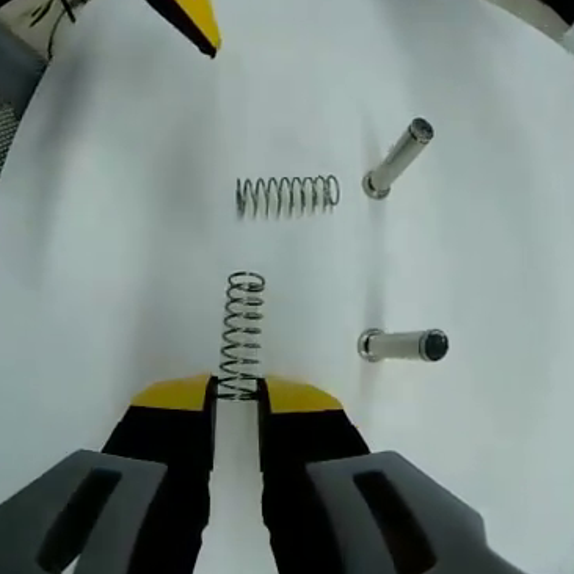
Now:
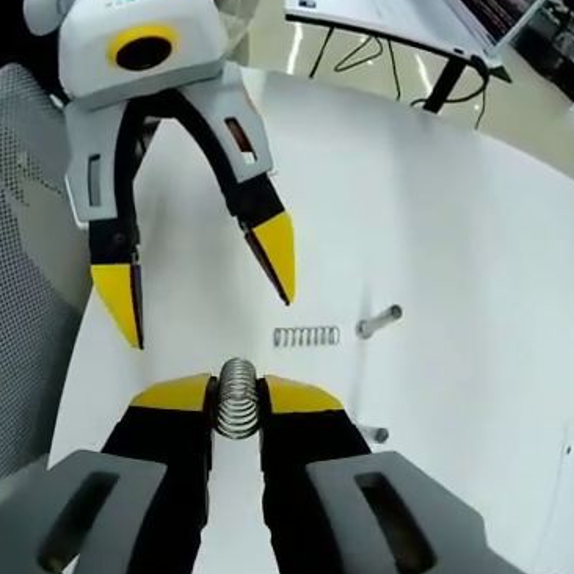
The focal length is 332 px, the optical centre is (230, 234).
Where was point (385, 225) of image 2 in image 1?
[382, 60]
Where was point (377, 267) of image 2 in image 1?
[380, 105]
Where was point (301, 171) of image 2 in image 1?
[264, 9]
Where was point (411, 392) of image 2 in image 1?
[456, 278]
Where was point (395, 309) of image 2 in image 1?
[421, 126]
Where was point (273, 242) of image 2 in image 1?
out of view
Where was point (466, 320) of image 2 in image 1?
[508, 183]
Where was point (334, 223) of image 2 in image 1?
[313, 56]
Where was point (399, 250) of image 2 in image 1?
[406, 88]
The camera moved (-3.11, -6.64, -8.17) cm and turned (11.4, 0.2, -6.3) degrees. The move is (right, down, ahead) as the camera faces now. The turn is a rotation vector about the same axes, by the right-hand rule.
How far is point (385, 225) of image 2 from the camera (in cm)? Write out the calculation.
Match in image 1: (382, 60)
Lens distortion: too large to triangulate
Depth by eye ≈ 31.3 cm
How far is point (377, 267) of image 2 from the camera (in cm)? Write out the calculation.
Match in image 1: (380, 105)
Lens distortion: too large to triangulate
Depth by eye ≈ 29.1 cm
